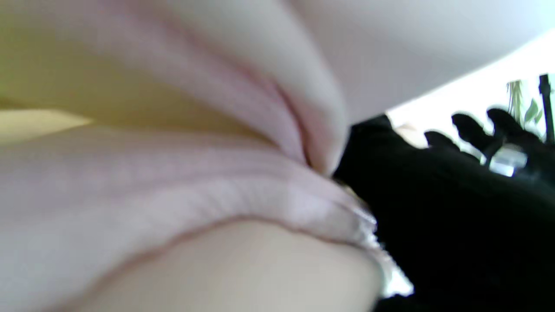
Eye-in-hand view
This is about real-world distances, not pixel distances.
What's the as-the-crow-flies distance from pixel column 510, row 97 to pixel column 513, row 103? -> They're about 2.8 cm apart.
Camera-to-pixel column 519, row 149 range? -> Roughly 21.9 cm.
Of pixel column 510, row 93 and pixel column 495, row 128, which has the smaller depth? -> Going with pixel column 495, row 128.
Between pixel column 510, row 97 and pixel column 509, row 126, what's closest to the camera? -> Pixel column 509, row 126 is nearer.
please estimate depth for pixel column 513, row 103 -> Pixel column 513, row 103 sits about 77.2 cm away.
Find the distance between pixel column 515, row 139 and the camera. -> Its depth is about 22.2 cm.
